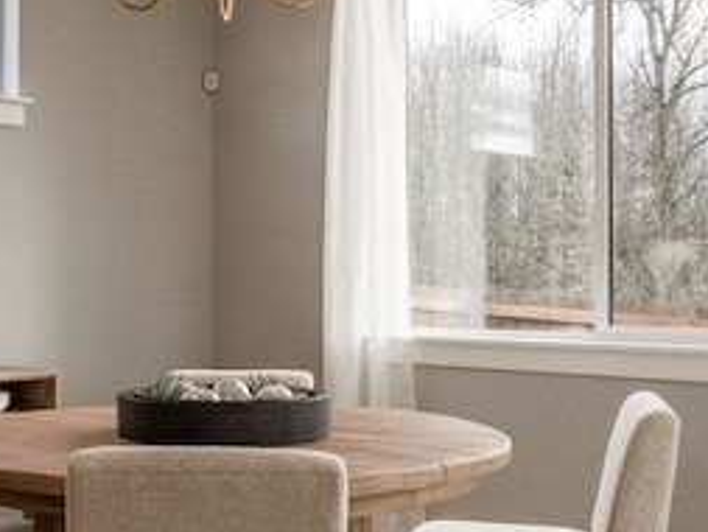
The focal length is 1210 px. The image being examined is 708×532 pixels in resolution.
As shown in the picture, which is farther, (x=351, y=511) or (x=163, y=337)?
(x=163, y=337)

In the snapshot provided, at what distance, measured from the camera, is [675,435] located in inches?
99.2

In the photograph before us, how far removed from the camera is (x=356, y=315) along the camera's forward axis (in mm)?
4371

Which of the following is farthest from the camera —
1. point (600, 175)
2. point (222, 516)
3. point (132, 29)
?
point (132, 29)

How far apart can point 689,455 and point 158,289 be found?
2.18 metres

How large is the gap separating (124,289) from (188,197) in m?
0.51

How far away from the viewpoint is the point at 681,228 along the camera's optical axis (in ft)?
12.7

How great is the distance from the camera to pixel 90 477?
181 centimetres

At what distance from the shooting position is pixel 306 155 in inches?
188

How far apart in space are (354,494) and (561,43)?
8.02 feet

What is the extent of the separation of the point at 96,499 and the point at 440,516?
9.03 feet

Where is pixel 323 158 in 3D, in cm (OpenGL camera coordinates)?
(-12, 41, -472)

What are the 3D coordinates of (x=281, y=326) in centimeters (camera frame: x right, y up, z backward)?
(-29, -24, -485)

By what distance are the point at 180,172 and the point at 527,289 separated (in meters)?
1.56

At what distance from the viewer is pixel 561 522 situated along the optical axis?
3.99 m

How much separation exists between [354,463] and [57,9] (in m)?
2.84

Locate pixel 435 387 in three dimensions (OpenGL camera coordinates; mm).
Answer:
(283, -433, -4315)

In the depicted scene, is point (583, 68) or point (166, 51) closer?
point (583, 68)

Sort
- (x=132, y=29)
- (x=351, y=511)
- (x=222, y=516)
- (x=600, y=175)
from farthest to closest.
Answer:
(x=132, y=29), (x=600, y=175), (x=351, y=511), (x=222, y=516)

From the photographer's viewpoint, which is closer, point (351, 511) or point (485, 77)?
point (351, 511)

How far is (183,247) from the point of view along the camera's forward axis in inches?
196

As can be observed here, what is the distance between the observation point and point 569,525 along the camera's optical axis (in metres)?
3.93

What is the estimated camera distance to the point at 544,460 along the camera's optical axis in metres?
4.04
